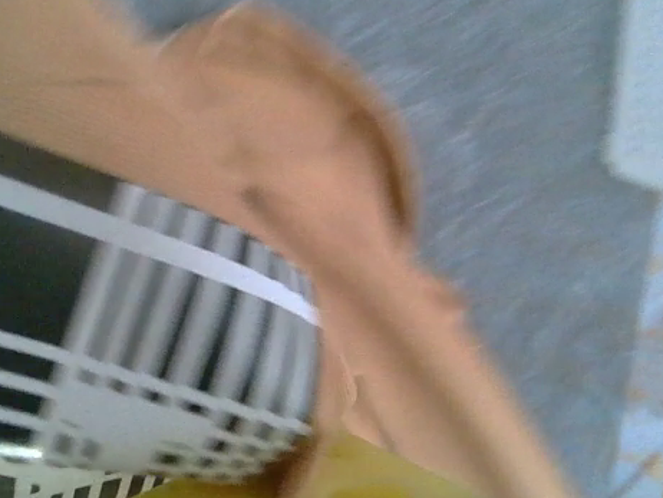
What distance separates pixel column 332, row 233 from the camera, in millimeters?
190 millimeters.

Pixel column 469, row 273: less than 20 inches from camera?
yes

